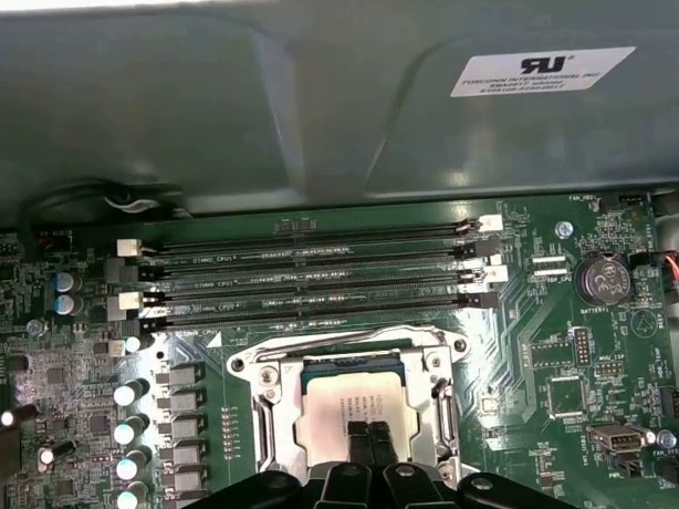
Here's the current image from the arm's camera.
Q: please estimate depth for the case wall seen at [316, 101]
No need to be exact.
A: 9 centimetres.
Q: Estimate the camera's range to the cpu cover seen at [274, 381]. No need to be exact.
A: 18 centimetres.
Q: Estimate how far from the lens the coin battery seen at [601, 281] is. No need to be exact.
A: 19 centimetres.
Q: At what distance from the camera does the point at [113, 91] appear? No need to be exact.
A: 9 centimetres.
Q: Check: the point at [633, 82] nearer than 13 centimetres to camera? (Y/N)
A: Y.
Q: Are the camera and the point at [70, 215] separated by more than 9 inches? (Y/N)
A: N.
